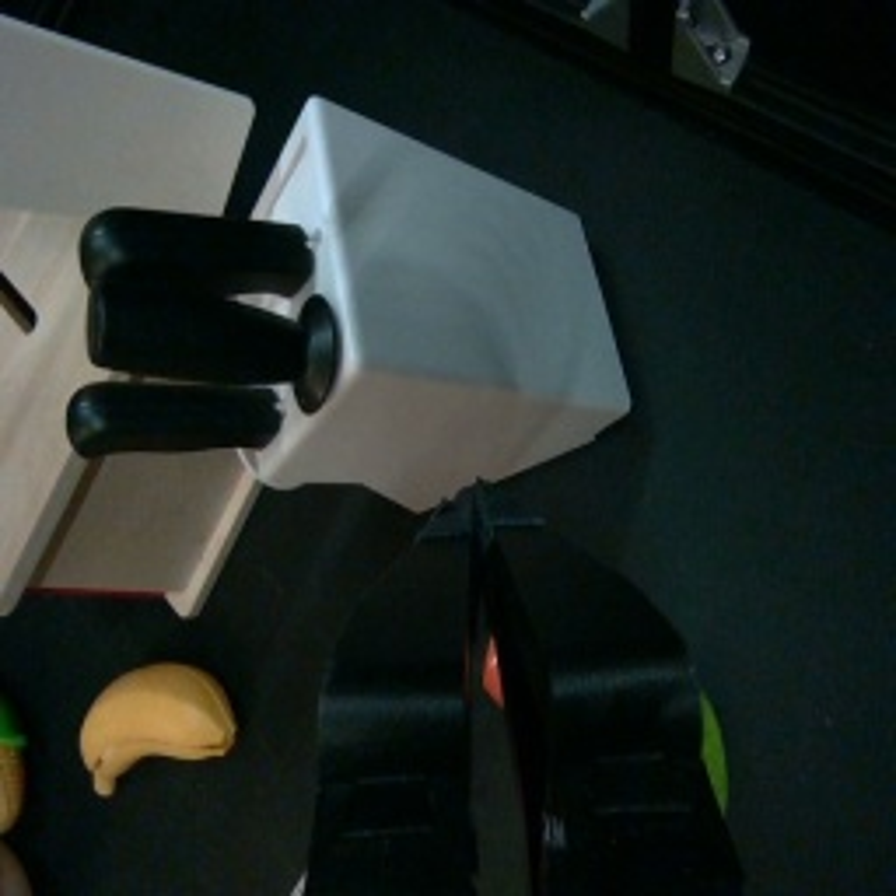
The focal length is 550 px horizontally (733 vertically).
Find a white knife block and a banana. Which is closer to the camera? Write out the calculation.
White knife block: at (477, 337), depth ≈ 18.4 cm
Banana: at (173, 712), depth ≈ 27.1 cm
Depths: 18.4 < 27.1
Answer: white knife block
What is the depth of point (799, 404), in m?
0.230
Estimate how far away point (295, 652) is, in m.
0.287
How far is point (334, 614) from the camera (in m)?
0.284
